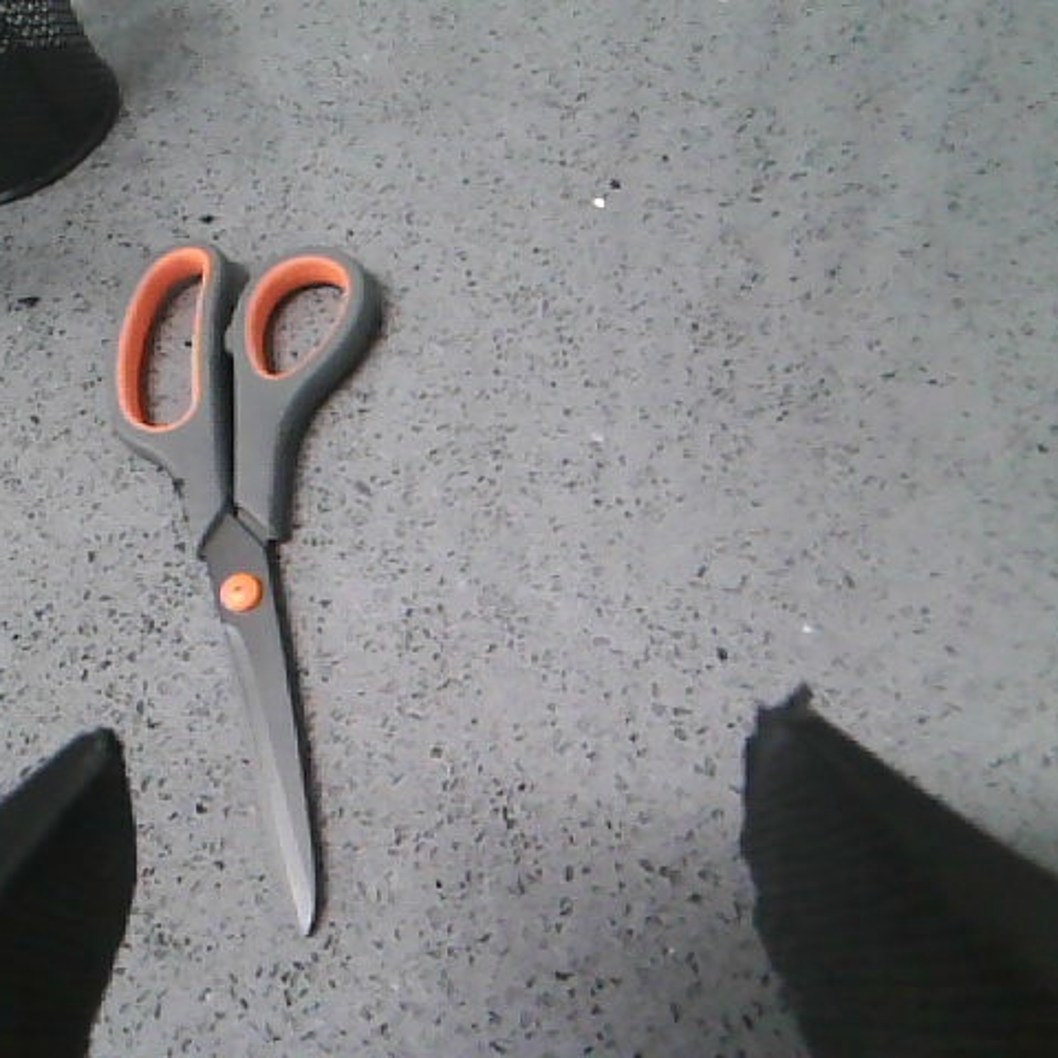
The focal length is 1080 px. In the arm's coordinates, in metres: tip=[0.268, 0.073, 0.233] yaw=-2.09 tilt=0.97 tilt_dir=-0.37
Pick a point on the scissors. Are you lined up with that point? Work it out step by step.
Scissors: at (228, 452)
Spot straight below the gripper: (586, 990)
Error right in the picture ≈ -0.080 m
Error up in the picture ≈ 0.135 m
Picture right, in the arm's axes = (cos(yaw), sin(yaw)) = (cos(-2.09), sin(-2.09)) = (-0.496, -0.868)
Picture up, in the arm's axes = (-sin(yaw), cos(yaw)) = (0.868, -0.496)
Move = error right · picture right + error up · picture up = -0.080 · (-0.496, -0.868) + 0.135 · (0.868, -0.496) = (0.157, 0.002) m
Target = tip + move = (0.268, 0.073) + (0.157, 0.002) = (0.425, 0.075) m
Length of the move = √(0.157² + 0.002²) = 0.157 m
Lined up (within 0.02 m)? 0.157 ≥ 0.02, so no
